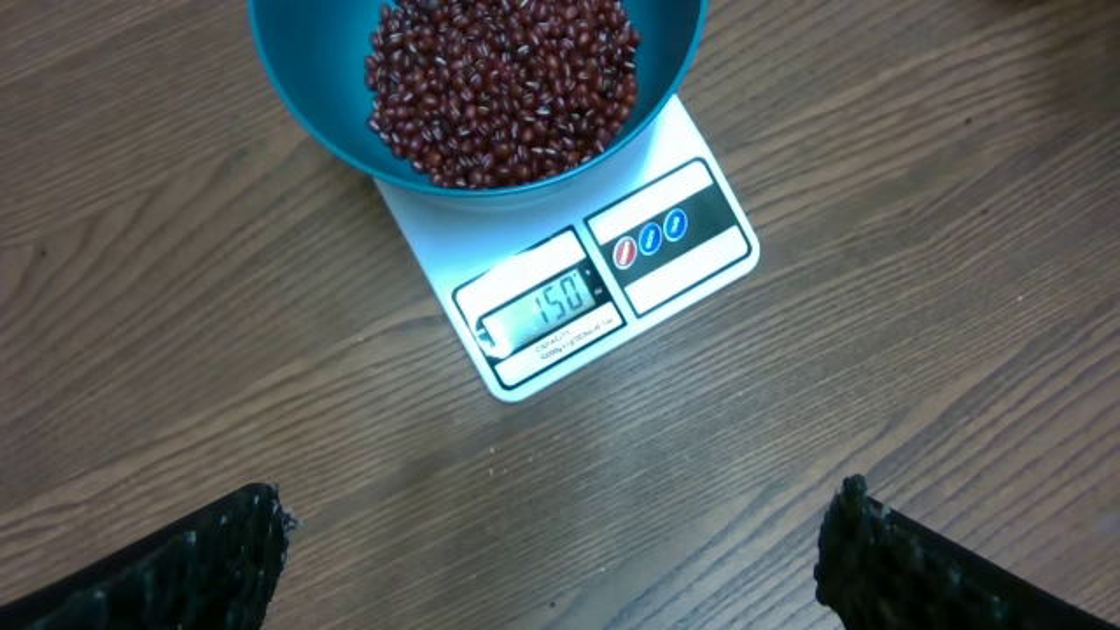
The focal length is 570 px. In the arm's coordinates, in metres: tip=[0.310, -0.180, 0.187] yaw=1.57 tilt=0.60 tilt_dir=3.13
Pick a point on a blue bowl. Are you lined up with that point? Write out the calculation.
Blue bowl: pixel (308, 32)
Where the gripper would land if it went straight down: (554, 437)
Offset right in the image: about -0.102 m
Offset up in the image: about 0.165 m
Image right, in the arm's axes = (cos(yaw), sin(yaw)) = (cos(1.57), sin(1.57)) = (0.001, 1.000)
Image up, in the arm's axes = (-sin(yaw), cos(yaw)) = (-1.000, 0.001)
Move = offset right * image right + offset up * image up = -0.102 * (0.001, 1.000) + 0.165 * (-1.000, 0.001) = (-0.165, -0.102) m
New position = tip + move = (0.310, -0.180) + (-0.165, -0.102) = (0.145, -0.282) m
Length of the move = sqrt((-0.165)^2 + (-0.102)^2) = 0.194 m
Lined up (within 0.02 m)? 0.194 >= 0.02, so no
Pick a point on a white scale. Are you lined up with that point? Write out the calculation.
White scale: pixel (562, 268)
Where the gripper would land if it went straight down: (554, 437)
Offset right in the image: about 0.003 m
Offset up in the image: about 0.081 m
Image right, in the arm's axes = (cos(yaw), sin(yaw)) = (cos(1.57), sin(1.57)) = (0.001, 1.000)
Image up, in the arm's axes = (-sin(yaw), cos(yaw)) = (-1.000, 0.001)
Move = offset right * image right + offset up * image up = 0.003 * (0.001, 1.000) + 0.081 * (-1.000, 0.001) = (-0.081, 0.003) m
New position = tip + move = (0.310, -0.180) + (-0.081, 0.003) = (0.229, -0.177) m
Length of the move = sqrt((-0.081)^2 + 0.003^2) = 0.081 m
Lined up (within 0.02 m)? 0.081 >= 0.02, so no
